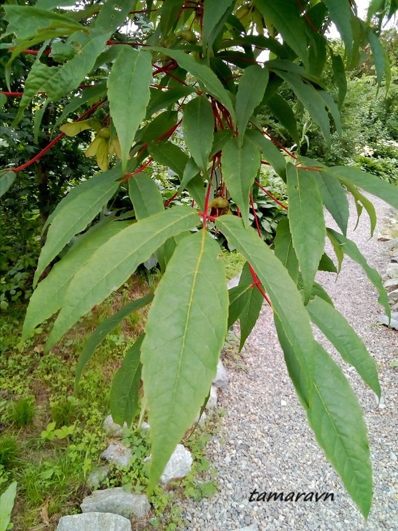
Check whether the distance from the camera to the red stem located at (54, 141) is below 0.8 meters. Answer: yep
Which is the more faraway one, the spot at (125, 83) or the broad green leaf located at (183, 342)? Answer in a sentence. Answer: Comparing the spot at (125, 83) with the broad green leaf located at (183, 342), the object at greater depth is the spot at (125, 83).
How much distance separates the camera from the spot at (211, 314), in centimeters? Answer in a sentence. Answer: The z-distance from the camera to the spot at (211, 314) is 21.6 centimeters.
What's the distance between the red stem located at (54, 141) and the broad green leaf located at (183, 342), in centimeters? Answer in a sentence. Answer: The broad green leaf located at (183, 342) lies at a distance from the red stem located at (54, 141) of about 17.9 centimeters.
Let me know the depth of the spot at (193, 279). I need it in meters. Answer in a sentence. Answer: The z-distance from the camera to the spot at (193, 279) is 0.226 meters.
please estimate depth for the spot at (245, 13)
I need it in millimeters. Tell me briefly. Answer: The spot at (245, 13) is at a depth of 439 millimeters.
